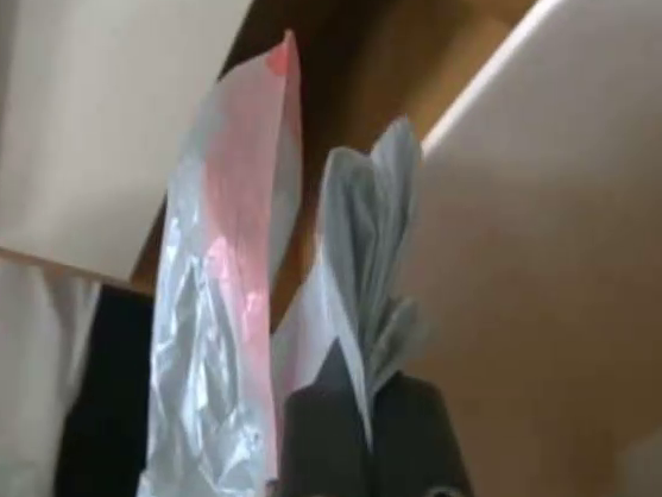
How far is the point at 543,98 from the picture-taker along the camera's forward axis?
18.2cm

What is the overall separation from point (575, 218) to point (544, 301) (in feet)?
0.139

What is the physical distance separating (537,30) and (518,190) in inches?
2.12

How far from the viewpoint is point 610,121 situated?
0.189m

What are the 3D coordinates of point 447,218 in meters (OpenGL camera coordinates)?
(0.042, 0.008, -0.213)

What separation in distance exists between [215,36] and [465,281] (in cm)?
23.0

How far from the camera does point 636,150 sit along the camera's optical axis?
0.647 ft

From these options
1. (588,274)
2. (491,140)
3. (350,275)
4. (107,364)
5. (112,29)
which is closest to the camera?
(350,275)

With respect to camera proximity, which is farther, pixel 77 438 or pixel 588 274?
pixel 77 438

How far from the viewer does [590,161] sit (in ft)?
0.662

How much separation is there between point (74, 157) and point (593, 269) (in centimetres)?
38.0

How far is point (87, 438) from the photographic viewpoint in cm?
58.2

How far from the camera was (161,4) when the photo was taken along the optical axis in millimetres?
367

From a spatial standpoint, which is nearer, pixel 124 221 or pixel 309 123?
pixel 124 221

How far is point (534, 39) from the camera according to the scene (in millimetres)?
168

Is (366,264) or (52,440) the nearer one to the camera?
(366,264)

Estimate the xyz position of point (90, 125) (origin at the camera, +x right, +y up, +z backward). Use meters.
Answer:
(-0.179, 0.068, -0.431)

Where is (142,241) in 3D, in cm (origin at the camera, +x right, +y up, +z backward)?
(-17.7, 0.4, -53.9)

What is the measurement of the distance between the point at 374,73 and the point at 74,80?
321 millimetres

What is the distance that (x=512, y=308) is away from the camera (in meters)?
0.255

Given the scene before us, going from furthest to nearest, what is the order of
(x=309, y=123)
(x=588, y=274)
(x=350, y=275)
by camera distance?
1. (x=309, y=123)
2. (x=588, y=274)
3. (x=350, y=275)

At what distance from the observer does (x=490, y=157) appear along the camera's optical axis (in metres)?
0.197

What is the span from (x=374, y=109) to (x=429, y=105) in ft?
0.289
